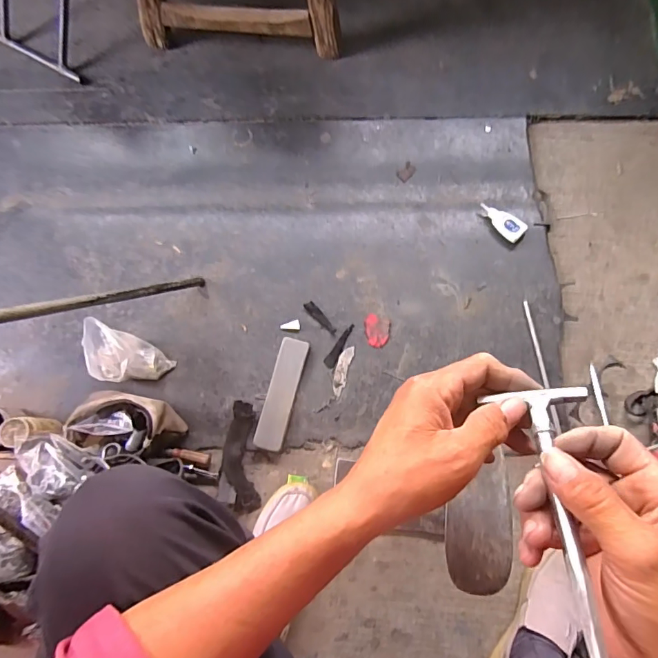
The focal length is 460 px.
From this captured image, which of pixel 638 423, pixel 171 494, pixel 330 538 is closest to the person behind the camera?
pixel 330 538

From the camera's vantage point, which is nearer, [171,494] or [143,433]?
[171,494]

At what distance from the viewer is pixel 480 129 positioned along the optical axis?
0.869m

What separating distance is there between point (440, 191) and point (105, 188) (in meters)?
0.601

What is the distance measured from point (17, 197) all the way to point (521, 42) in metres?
0.951

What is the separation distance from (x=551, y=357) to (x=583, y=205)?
0.956 feet

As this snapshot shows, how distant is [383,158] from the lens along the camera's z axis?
0.867 meters

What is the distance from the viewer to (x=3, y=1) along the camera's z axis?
93.7cm

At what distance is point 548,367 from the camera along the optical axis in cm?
74.5

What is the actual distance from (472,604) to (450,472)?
0.527 m

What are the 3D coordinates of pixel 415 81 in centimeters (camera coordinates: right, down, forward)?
(16.2, -44.3, 89.5)

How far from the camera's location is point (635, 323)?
2.531 ft

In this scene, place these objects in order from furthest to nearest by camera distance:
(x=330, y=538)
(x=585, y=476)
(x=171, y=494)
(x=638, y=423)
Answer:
1. (x=638, y=423)
2. (x=171, y=494)
3. (x=330, y=538)
4. (x=585, y=476)

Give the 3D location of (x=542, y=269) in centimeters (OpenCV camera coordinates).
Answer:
(37.2, -9.7, 79.6)

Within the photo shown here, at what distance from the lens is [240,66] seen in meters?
0.915

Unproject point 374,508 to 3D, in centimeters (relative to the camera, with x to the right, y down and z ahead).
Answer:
(2.7, 10.7, 25.8)

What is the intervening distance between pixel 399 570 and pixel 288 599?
1.550 ft

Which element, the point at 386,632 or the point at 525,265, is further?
the point at 525,265

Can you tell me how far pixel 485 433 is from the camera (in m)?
0.264

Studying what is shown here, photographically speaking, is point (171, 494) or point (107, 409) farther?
point (107, 409)

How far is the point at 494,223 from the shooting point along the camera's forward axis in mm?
813

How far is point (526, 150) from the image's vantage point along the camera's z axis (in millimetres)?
863

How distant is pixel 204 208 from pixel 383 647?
775mm
